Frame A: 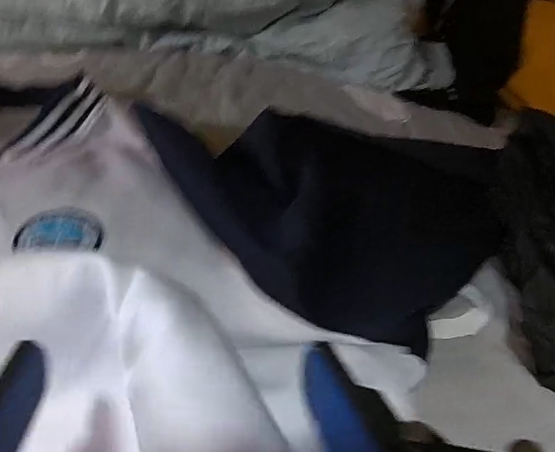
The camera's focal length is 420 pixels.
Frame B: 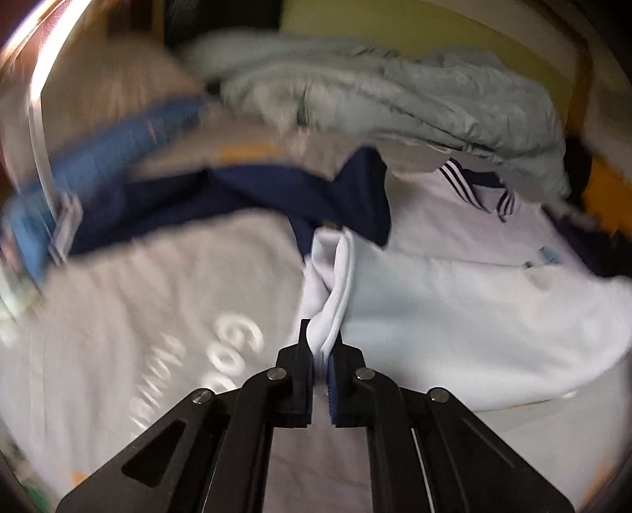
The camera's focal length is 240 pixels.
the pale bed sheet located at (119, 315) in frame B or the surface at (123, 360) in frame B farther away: the pale bed sheet located at (119, 315) in frame B
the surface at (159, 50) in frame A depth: 54 cm
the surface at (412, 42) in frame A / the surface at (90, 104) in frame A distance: 44 cm
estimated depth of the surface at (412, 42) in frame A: 54 cm
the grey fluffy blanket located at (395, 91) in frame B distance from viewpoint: 43 cm
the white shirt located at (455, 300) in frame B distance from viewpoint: 18 cm
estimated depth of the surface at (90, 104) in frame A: 35 cm
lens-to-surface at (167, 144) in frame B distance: 47 cm
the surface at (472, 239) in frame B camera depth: 27 cm
